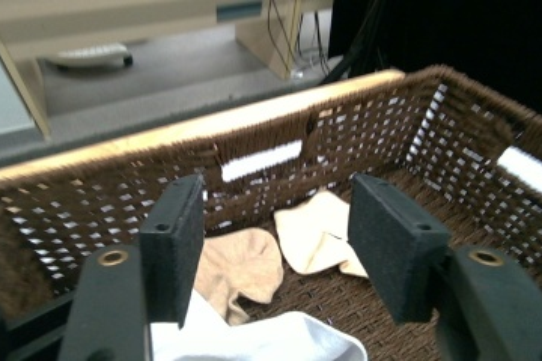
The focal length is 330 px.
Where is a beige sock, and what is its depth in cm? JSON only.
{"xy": [241, 259], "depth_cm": 27.6}
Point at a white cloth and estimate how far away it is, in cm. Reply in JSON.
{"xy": [292, 336], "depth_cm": 18.6}
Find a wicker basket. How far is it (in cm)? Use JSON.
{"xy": [422, 131], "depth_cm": 33.7}
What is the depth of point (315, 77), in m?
1.716
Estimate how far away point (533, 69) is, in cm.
101.5
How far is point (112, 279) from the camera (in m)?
0.060
